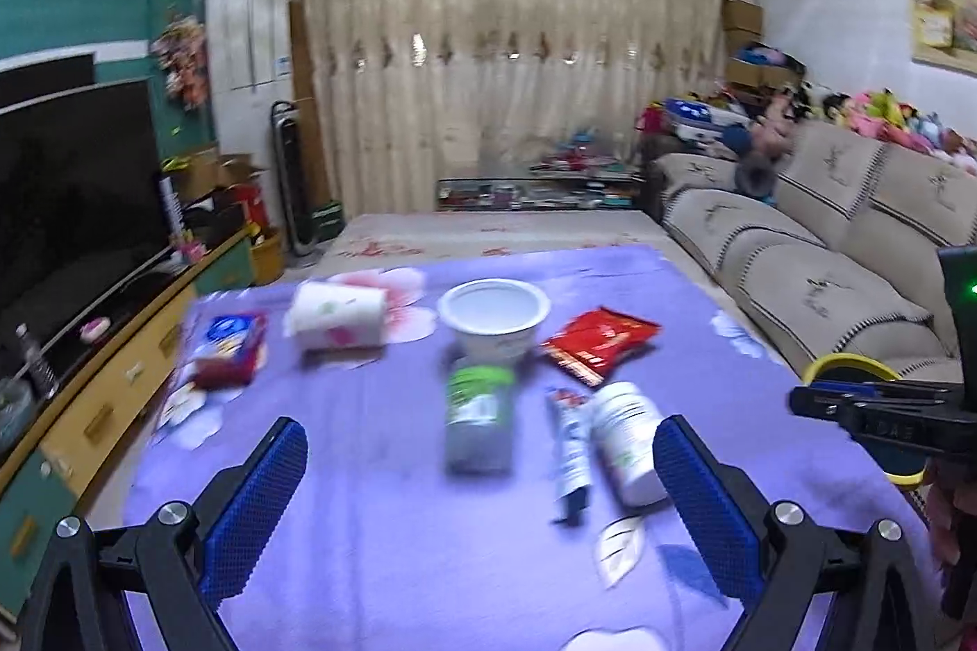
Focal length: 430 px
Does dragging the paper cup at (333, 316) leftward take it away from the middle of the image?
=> Yes
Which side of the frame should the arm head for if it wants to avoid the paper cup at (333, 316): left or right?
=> Right
